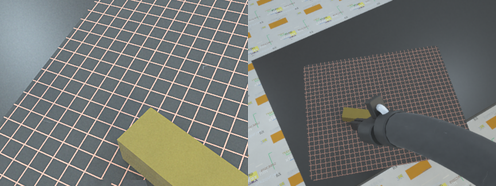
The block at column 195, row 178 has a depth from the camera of 0.21m.
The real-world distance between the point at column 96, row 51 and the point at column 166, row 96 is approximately 0.08m.
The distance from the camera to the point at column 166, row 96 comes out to 0.28m.
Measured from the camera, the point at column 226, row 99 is 0.27m away.
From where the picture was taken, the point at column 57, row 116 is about 0.28m away.
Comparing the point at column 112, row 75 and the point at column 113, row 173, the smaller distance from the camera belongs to the point at column 113, row 173.
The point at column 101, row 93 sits 0.29m from the camera.
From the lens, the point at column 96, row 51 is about 0.32m away.
